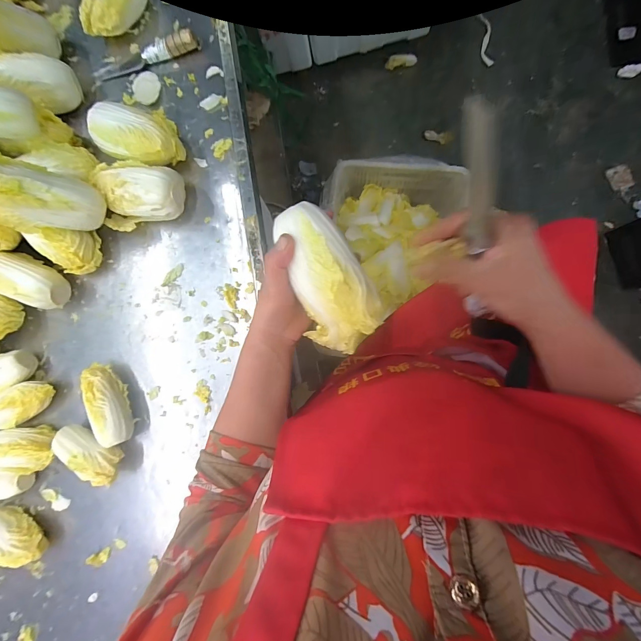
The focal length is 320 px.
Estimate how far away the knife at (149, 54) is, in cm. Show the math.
Edges: (94, 76), (195, 36)
Physical size across the line of sight ~ 18.4 cm
Apparent size = sqrt((195 - 94)**2 + (76 - 36)**2) = 109 px
Distance = focal length * physical size / apparent size = 320 * 18.4 / 109 = 54.0 cm
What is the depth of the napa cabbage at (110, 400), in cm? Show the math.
Edges: (95, 363), (115, 446)
Physical size across the line of sight ~ 12.9 cm
Apparent size = sqrt((115 - 95)**2 + (446 - 363)**2) = 85 px
Distance = focal length * physical size / apparent size = 320 * 12.9 / 85 = 48.6 cm
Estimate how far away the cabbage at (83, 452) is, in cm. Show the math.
Edges: (53, 436), (116, 474)
Physical size across the line of sight ~ 11.0 cm
Apparent size = sqrt((116 - 53)**2 + (474 - 436)**2) = 74 px
Distance = focal length * physical size / apparent size = 320 * 11.0 / 74 = 47.6 cm
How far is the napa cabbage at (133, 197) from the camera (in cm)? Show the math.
Edges: (92, 183), (185, 184)
Physical size across the line of sight ~ 14.4 cm
Apparent size = sqrt((185 - 92)**2 + (184 - 183)**2) = 93 px
Distance = focal length * physical size / apparent size = 320 * 14.4 / 93 = 49.5 cm
